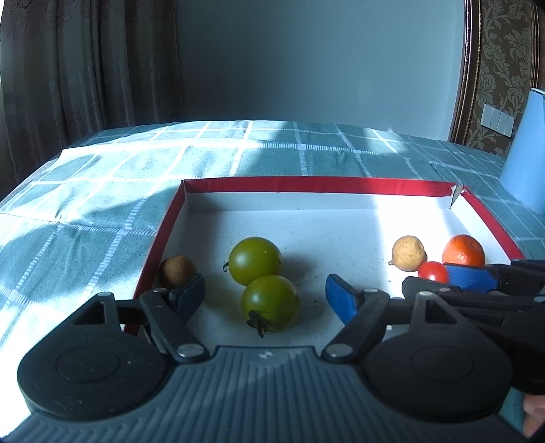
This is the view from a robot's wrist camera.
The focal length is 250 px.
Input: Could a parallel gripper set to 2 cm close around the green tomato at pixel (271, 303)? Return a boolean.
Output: False
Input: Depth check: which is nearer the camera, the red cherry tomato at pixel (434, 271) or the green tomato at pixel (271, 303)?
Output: The green tomato.
